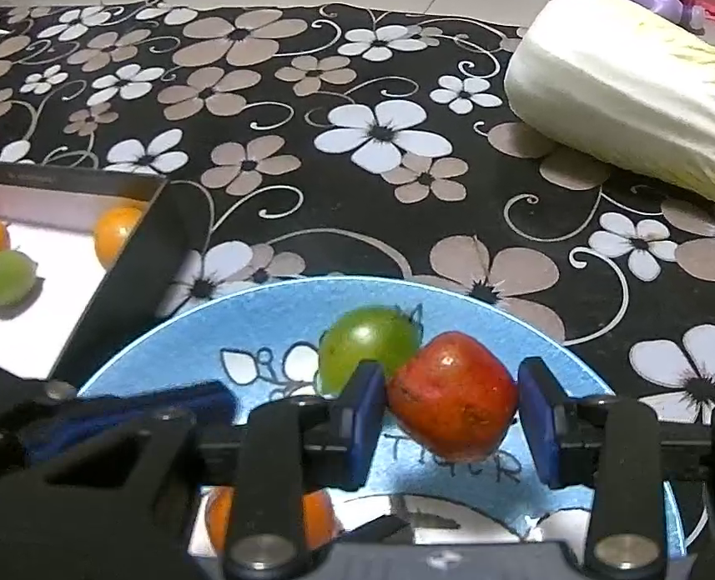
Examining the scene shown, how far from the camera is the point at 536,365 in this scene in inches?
5.17

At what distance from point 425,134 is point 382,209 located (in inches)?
2.63

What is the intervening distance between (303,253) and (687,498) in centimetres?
19.5

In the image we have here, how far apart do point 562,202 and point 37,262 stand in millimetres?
276

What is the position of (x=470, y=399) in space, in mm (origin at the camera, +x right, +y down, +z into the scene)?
(25, 24, 134)

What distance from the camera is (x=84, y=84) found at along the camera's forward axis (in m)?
0.43

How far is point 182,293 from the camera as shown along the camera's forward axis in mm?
279

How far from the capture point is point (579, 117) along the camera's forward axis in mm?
284

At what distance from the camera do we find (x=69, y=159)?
0.36 meters

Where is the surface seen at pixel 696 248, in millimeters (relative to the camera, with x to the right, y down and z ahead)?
(164, -18, 269)

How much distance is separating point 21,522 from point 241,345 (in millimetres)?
171

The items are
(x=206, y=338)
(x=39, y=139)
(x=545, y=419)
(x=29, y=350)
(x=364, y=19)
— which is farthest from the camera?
(x=364, y=19)

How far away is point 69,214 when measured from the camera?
30.2cm

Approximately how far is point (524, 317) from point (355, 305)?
0.07 m

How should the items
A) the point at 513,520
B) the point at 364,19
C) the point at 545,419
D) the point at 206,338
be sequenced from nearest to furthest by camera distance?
the point at 545,419 < the point at 513,520 < the point at 206,338 < the point at 364,19

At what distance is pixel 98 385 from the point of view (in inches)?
8.20

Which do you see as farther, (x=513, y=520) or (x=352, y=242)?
(x=352, y=242)

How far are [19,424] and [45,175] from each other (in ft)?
0.68

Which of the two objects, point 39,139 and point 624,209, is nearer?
point 624,209

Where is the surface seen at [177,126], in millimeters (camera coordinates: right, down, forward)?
(-117, -101, 374)

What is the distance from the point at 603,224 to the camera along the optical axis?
0.940 feet

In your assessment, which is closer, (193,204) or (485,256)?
(485,256)

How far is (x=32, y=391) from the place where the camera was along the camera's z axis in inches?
5.09
